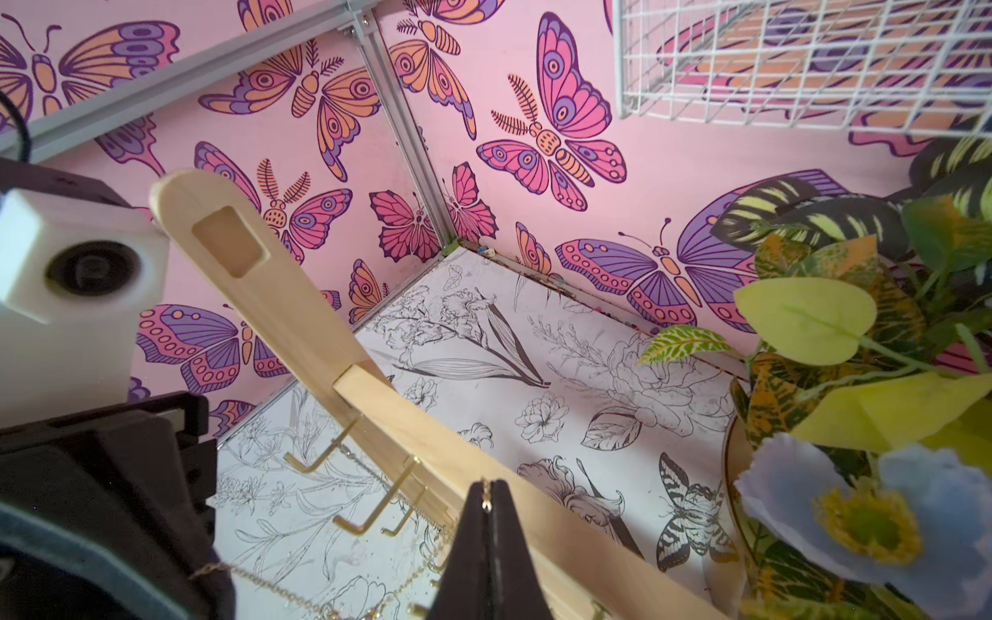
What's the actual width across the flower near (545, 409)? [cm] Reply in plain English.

Best guess: 4.8 cm.

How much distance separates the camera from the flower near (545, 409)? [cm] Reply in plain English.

It's roughly 42.6 cm from the lens.

